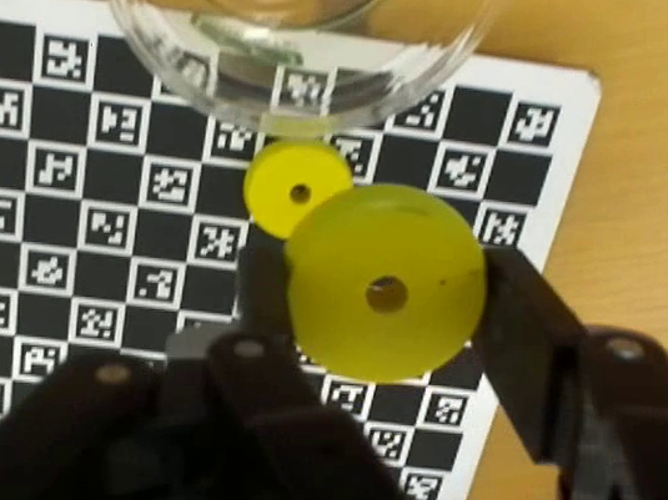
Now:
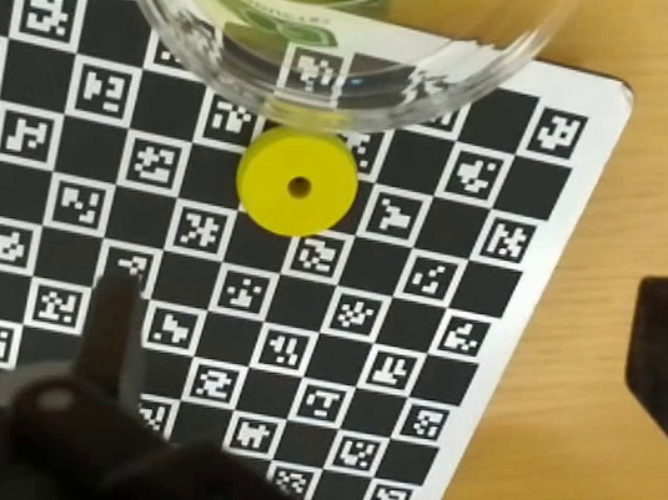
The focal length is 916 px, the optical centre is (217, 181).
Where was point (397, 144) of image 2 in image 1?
[387, 147]
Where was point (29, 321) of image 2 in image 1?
[72, 338]
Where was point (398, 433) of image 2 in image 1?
[422, 421]
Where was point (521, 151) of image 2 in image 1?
[502, 144]
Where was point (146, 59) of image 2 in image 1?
[153, 91]
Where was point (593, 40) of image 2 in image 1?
[564, 36]
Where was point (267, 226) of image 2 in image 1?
[275, 232]
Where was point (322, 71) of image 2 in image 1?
[310, 87]
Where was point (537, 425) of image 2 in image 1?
hidden
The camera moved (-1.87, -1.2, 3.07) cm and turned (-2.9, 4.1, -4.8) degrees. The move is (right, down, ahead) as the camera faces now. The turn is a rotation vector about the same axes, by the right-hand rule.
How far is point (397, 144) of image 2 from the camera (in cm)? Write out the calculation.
Same point in image 1: (387, 147)
Lens distortion: small
With the camera's turn undone = (387, 147) rotated by (2.9, -4.1, 4.8) degrees = (325, 113)
Disparity in x = 325 − 397 = -72 px
Pixels from centre = 325 − 217 = 108 px
Depth = (focal length × move right − pixels from centre × move ahead) ÷ disparity = (916 × (-1.87) − 108 × 3.07) ÷ (-72) = (-1712.92 − 331.56) ÷ (-72) = -2044.48 ÷ (-72) = 28.4 cm
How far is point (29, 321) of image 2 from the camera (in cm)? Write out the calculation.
Same point in image 1: (72, 338)
Lens distortion: small
With the camera's turn undone = (72, 338) rotated by (2.9, -4.1, 4.8) degrees = (-6, 277)
Disparity in y = 277 − 321 = -44 px
Pixels from centre = 277 − 181 = 96 px
Depth = (focal length × move down − pixels from centre × move ahead) ÷ disparity = (916 × (-1.2) − 96 × 3.07) ÷ (-44) = (-1099.2 − 294.72) ÷ (-44) = -1393.92 ÷ (-44) = 31.7 cm
